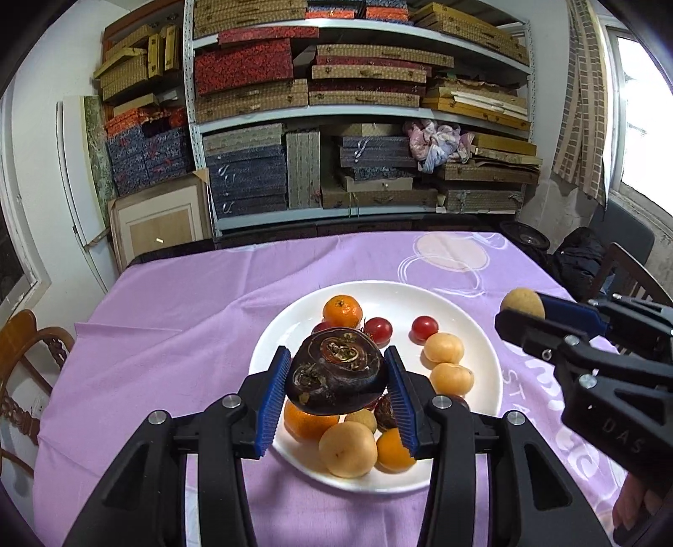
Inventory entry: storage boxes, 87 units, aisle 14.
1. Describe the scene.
A black gripper with blue pads is above a table covered with a light purple cloth, where a white plate holds small red, orange and tan round items. Another gripper arm reaches in from the right with a tan round item. Behind the table, shelves are stacked with patterned boxes and cases.
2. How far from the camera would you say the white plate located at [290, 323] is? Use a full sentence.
Along the camera's viewing axis, the white plate located at [290, 323] is 29.7 cm out.
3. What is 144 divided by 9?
144 divided by 9 is 16.
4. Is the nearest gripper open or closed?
Closed around a dark round item.
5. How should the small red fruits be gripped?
Gently, to avoid squashing them.
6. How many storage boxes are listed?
The entry lists 87 units of storage boxes.
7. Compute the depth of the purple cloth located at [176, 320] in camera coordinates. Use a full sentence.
The distance from the camera to the purple cloth located at [176, 320] is 34.2 cm.
